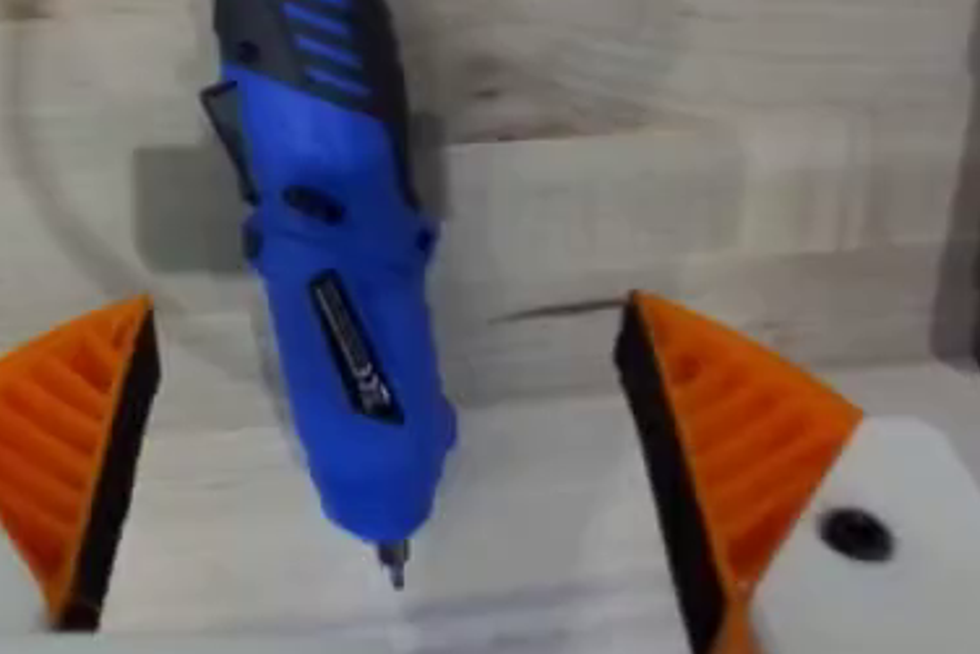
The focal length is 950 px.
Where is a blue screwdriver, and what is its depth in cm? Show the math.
Location: (306, 102)
Endpoints: (244, 237), (417, 200)
Size in the image = √((417 - 244)² + (237 - 200)²) = 177 px
True size ≈ 5.1 cm
Distance = focal length × true size / size in the image = 950 × 5.1 / 177 = 27.4 cm
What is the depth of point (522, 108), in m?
0.300
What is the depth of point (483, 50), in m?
0.293
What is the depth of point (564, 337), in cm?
32.7
